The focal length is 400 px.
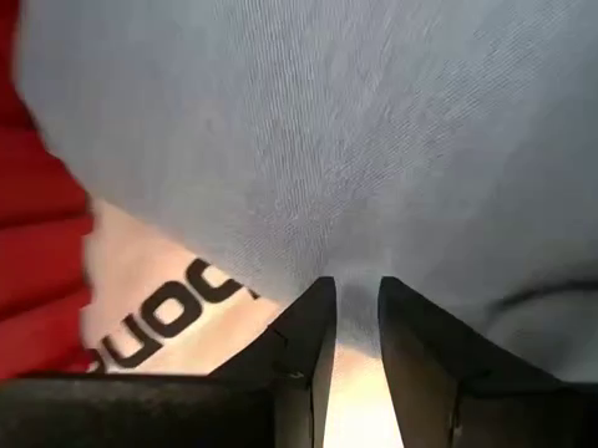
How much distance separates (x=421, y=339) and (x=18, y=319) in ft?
0.441

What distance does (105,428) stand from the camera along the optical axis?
3.7 centimetres

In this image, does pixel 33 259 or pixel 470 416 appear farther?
pixel 33 259

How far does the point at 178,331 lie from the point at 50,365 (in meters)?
0.048

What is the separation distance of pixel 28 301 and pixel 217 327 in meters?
0.067

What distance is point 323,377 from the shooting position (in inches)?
2.91

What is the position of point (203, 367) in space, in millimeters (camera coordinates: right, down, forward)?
(-38, 58, 162)

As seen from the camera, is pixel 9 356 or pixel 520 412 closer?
pixel 520 412

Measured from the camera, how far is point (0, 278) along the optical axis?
13.0 cm

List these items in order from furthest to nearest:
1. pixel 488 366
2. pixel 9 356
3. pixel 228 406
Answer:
pixel 9 356
pixel 488 366
pixel 228 406

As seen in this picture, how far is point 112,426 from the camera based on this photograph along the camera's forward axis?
37mm

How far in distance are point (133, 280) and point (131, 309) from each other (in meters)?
0.013

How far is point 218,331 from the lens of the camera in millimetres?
159

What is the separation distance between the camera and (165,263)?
165 millimetres

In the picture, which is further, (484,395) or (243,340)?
(243,340)

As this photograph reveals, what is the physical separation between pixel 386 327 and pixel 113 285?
0.125 meters

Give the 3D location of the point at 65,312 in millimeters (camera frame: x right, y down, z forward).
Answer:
(-92, 35, 160)

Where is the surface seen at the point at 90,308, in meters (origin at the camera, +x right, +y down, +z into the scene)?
(-0.090, 0.036, 0.174)

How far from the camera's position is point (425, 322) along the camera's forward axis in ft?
0.254

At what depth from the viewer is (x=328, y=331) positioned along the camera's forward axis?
0.080m

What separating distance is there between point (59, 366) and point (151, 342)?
3.5 centimetres

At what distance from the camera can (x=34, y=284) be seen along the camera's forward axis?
5.69 inches

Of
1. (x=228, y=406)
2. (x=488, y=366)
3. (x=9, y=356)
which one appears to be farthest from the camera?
(x=9, y=356)
